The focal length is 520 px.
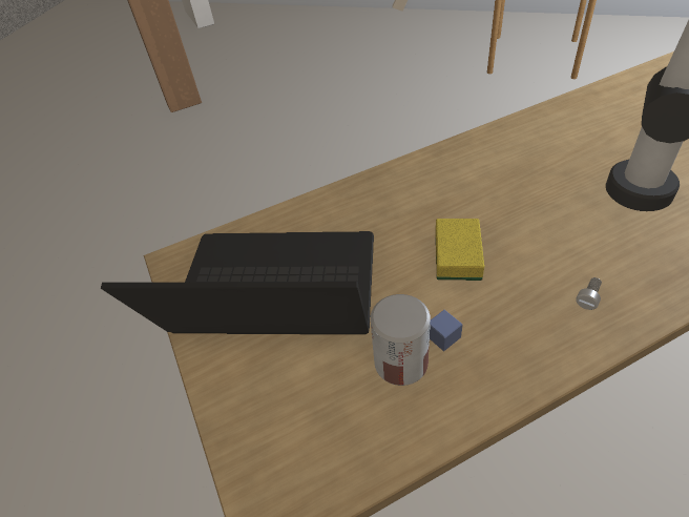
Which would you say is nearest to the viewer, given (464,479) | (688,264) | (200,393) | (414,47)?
(200,393)

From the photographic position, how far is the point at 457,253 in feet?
2.64

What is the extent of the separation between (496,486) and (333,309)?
801 mm

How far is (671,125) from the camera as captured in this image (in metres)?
0.76

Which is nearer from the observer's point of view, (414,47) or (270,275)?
(270,275)

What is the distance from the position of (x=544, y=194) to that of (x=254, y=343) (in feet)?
1.87

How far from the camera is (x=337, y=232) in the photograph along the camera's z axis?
2.918ft

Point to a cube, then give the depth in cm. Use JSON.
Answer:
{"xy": [444, 330], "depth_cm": 70.7}

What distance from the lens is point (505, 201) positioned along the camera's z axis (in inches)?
36.30

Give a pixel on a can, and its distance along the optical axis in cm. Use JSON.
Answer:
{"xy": [400, 338], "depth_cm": 61.6}

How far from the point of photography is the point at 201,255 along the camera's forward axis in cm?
88.2

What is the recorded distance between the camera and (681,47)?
0.71 m

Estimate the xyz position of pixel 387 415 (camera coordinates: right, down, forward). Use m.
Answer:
(0.055, 0.202, 0.668)

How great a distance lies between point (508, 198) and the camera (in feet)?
3.04

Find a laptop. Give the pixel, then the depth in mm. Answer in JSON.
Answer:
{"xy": [264, 298], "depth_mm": 625}

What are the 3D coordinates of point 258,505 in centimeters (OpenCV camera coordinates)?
(-10.0, 28.9, 60.8)

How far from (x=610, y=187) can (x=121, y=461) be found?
4.216 feet

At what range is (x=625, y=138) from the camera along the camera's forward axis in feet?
3.33

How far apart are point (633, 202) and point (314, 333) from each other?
0.58m

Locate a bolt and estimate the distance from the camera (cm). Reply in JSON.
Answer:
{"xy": [589, 295], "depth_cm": 72.9}

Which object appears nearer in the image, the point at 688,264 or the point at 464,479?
the point at 688,264
